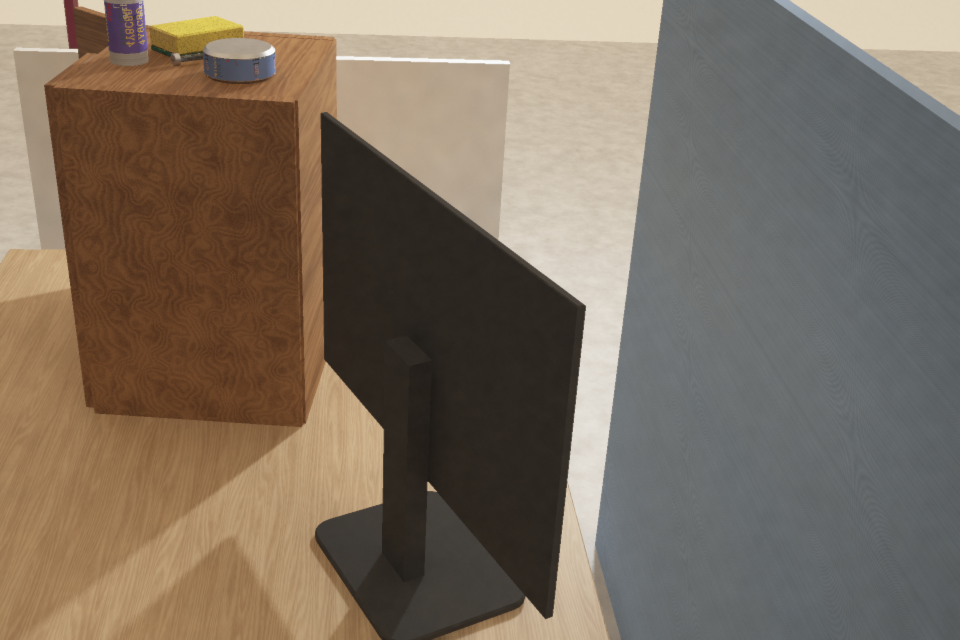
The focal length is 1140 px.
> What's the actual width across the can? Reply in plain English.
Approximately 0.08 meters.
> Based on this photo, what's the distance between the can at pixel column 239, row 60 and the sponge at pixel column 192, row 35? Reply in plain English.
roughly 0.13 meters
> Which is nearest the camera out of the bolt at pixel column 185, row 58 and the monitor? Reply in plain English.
The monitor is closer.
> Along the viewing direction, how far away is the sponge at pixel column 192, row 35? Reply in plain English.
Approximately 1.42 meters.
